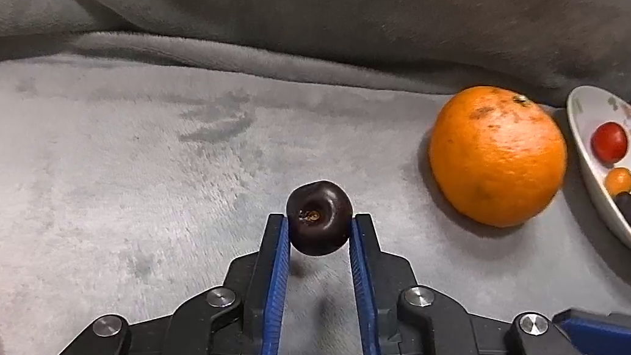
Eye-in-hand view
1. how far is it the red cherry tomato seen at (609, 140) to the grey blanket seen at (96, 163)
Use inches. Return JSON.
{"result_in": 13.0}
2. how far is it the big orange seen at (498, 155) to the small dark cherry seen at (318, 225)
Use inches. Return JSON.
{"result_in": 3.3}
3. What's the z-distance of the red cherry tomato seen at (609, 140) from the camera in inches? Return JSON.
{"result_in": 8.9}
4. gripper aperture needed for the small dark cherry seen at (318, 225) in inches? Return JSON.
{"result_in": 0.8}
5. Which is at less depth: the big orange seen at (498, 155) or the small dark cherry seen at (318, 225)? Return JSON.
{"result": "small dark cherry"}
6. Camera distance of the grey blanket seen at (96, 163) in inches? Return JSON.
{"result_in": 5.6}
